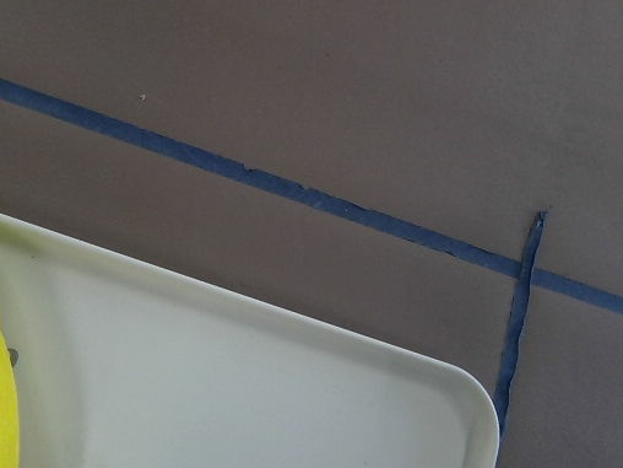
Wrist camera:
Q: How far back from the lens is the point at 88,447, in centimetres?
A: 25.1
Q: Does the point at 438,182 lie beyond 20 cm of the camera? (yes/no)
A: Yes.
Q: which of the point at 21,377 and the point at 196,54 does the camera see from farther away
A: point at 196,54
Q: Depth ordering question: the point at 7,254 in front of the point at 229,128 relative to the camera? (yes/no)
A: Yes.
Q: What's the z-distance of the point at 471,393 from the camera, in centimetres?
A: 29.5
